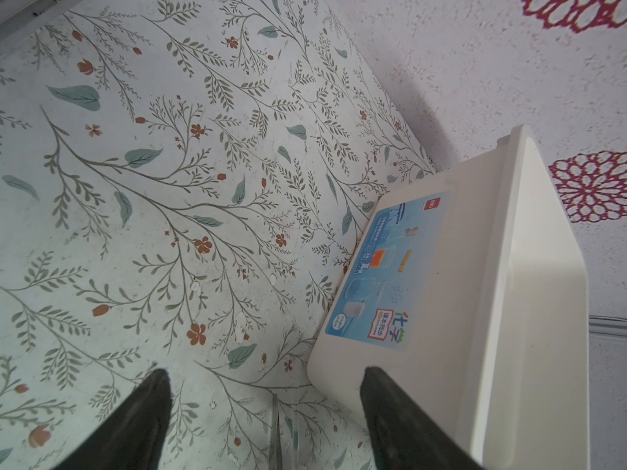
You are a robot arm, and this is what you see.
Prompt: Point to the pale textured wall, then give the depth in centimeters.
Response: (486, 61), 44.2 cm

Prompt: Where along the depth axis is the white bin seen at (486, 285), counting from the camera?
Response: 20.1 cm.

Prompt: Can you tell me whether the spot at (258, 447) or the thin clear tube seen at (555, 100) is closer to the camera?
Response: No thin clear tube visible.

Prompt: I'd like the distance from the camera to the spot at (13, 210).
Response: 15.0 cm.

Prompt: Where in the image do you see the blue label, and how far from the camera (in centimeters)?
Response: (388, 272), 29.7 cm

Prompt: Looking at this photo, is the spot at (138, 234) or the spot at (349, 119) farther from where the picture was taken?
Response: The spot at (349, 119).

